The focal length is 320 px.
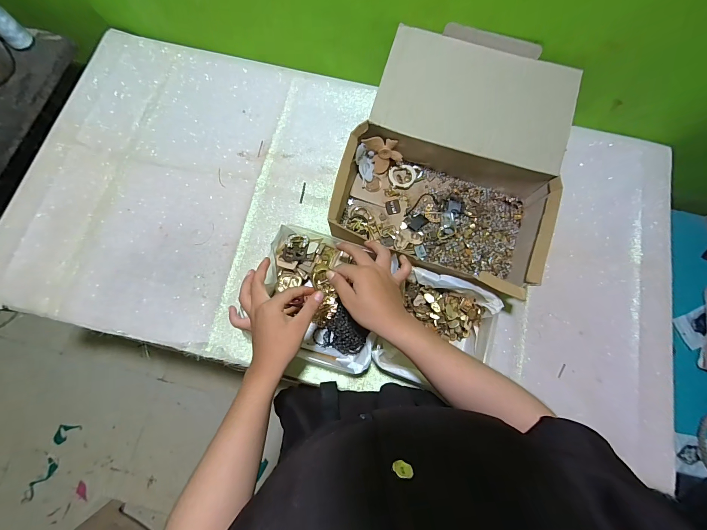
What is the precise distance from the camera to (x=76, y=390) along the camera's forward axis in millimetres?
1200

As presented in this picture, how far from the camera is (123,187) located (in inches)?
23.94

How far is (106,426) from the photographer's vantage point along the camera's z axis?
1167 millimetres

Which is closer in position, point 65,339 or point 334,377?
point 334,377

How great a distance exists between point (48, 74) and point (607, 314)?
1183 millimetres

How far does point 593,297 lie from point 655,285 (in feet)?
0.345

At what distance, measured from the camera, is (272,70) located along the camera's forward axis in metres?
0.672

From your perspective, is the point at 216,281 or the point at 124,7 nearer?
the point at 216,281

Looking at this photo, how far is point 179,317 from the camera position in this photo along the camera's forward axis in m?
0.548

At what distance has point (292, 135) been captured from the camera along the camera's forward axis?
0.648m

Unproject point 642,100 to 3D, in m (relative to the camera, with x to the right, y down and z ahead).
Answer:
(0.501, -0.285, 0.560)

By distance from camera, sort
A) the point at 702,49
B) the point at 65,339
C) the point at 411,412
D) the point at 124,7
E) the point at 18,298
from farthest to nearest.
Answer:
the point at 65,339, the point at 124,7, the point at 18,298, the point at 702,49, the point at 411,412

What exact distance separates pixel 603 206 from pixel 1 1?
48.94 inches

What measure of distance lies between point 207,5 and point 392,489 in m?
0.768

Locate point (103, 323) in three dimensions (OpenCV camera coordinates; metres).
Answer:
(-0.420, 0.098, 0.541)

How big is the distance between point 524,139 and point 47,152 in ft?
2.785

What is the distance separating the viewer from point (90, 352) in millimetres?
1245

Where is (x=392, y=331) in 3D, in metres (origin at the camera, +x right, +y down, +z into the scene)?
(0.046, 0.080, 0.384)

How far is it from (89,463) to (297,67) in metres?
1.451

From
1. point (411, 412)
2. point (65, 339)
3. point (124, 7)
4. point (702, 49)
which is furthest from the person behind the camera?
point (65, 339)

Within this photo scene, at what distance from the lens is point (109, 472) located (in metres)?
1.120

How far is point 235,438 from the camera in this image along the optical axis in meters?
0.348

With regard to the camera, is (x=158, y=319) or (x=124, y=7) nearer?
(x=158, y=319)
